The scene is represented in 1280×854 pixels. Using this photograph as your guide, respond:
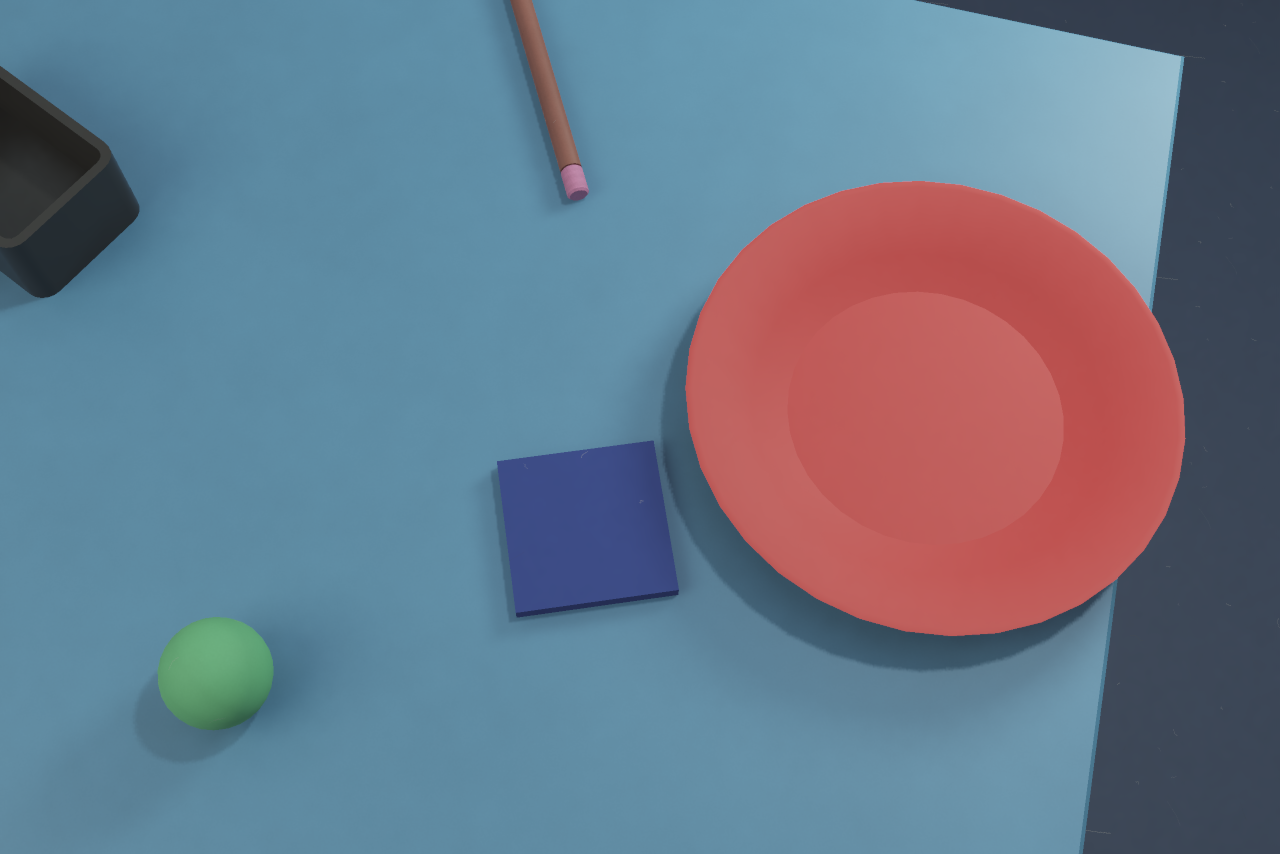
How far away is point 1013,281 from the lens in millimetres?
673

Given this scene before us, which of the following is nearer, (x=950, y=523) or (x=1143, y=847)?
(x=950, y=523)

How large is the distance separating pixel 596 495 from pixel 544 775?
116 millimetres

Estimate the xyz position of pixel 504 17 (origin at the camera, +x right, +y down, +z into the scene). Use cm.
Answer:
(-6.5, -19.8, 73.7)

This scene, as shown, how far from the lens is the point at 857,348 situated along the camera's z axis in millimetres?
665

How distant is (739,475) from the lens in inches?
24.60

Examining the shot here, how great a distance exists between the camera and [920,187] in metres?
0.67

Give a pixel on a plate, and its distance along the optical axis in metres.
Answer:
(935, 408), 0.654 metres

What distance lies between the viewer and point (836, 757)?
0.60 m

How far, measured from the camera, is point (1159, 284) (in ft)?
4.94

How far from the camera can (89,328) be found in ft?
2.18

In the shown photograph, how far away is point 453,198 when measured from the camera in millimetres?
696

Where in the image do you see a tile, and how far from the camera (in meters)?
(586, 529), 0.626 meters

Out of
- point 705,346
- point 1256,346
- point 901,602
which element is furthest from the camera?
point 1256,346

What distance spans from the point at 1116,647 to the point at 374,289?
2.976 ft

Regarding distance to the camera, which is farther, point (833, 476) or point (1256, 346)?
point (1256, 346)

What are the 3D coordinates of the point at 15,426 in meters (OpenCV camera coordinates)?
(-0.264, 0.000, 0.647)

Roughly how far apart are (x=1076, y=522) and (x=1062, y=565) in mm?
23

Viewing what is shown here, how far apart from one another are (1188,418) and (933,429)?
0.89 m
